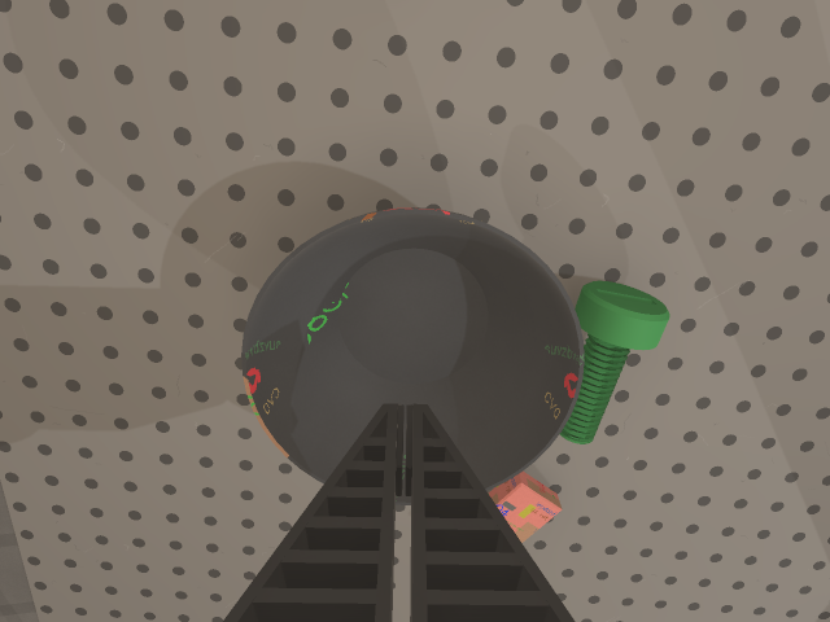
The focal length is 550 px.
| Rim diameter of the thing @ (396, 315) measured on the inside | 10 cm |
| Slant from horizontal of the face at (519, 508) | 0 deg |
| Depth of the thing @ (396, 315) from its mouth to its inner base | 4 cm |
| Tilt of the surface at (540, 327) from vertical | 31 deg |
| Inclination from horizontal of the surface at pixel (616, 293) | 90 deg |
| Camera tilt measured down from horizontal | 65 deg |
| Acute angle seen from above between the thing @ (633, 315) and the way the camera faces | 12 deg |
